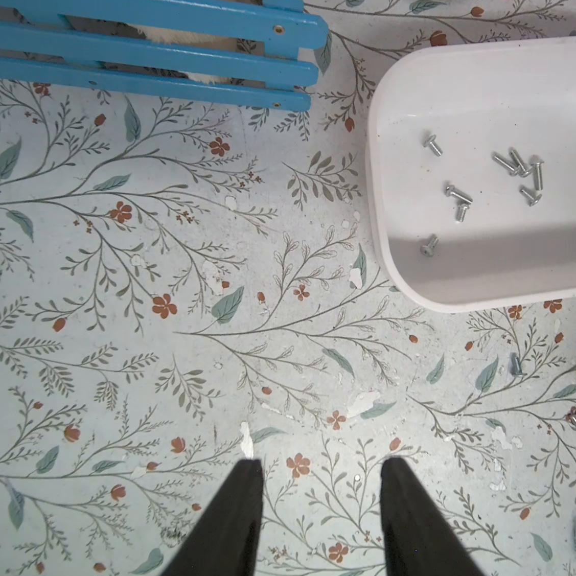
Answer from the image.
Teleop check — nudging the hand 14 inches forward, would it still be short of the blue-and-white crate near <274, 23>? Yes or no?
no
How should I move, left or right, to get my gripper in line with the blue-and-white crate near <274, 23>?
Should be left.
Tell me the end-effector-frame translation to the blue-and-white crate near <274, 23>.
It's 1.2 inches to the left, 4.8 inches up and 6.4 inches forward.
